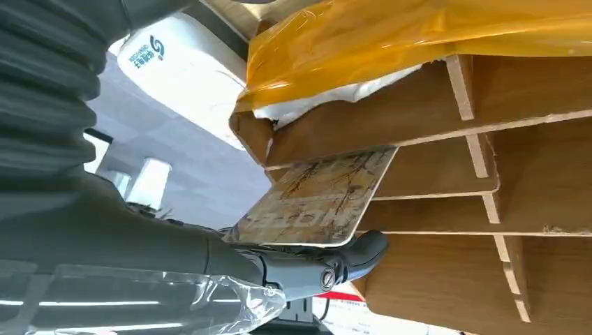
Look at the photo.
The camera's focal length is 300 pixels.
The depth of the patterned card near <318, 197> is 11.0cm.
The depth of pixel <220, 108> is 21.4cm.
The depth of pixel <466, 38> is 8.3cm.
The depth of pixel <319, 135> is 14.1cm.
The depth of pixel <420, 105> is 11.3cm.
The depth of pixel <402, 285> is 20.9cm.
